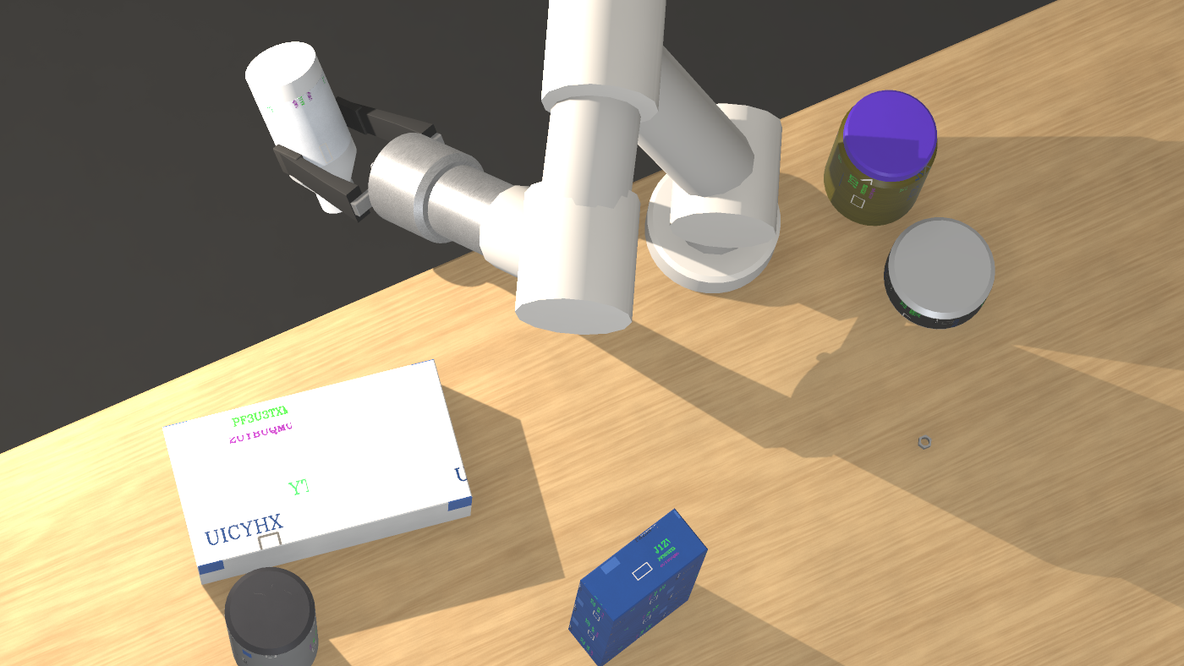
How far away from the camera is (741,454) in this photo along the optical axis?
261.5 cm

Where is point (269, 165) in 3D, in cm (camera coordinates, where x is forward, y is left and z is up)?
(331.3, 32.0, 16.7)

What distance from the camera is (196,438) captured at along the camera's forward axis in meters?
2.531

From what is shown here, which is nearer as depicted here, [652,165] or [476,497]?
[476,497]

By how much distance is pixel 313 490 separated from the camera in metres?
2.524

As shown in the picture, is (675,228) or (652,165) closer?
(675,228)

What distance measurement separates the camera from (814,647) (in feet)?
8.442

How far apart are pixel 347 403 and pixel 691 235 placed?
29.2 centimetres

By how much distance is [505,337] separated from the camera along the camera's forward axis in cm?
263.2

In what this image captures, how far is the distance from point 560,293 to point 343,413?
0.337 metres

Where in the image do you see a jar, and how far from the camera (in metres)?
[880, 158], 2.571 metres

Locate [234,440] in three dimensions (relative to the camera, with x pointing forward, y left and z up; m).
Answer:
(2.532, 0.271, -0.082)

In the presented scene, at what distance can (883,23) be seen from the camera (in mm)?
3396

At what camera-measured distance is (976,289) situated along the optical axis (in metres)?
2.629

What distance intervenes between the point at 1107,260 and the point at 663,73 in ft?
1.698

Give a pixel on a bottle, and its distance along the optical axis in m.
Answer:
(302, 109), 2.473 m

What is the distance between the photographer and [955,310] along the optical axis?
2623mm

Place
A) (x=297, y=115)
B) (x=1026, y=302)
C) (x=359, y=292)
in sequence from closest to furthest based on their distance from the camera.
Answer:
(x=297, y=115), (x=1026, y=302), (x=359, y=292)

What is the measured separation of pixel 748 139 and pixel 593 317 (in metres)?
0.278
